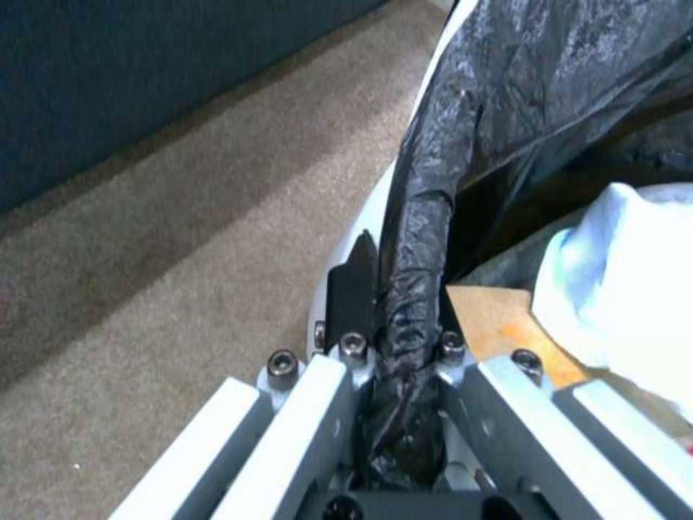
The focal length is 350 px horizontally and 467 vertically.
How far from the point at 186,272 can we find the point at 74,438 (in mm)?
158

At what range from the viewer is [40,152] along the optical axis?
0.20 metres

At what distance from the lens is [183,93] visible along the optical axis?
251 mm

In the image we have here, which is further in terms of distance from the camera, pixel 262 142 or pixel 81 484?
pixel 262 142

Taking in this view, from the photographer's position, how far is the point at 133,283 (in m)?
0.39

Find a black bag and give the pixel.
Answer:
(520, 87)

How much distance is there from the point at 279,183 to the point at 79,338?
0.26 meters

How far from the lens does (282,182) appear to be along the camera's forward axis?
48.8cm

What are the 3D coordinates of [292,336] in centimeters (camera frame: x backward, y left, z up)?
(-41.8, 6.1, -6.9)

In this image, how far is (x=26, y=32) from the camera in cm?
16.7

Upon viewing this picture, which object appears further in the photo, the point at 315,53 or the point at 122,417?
the point at 315,53

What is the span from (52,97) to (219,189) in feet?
0.88

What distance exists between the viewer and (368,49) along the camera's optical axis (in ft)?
2.05

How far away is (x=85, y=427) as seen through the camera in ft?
1.10

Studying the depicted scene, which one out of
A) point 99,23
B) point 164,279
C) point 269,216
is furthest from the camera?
point 269,216

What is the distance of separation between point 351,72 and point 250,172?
0.23m

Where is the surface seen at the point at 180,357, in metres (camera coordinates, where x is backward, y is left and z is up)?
(-0.379, 0.177, -0.079)

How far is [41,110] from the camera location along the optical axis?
0.626 feet
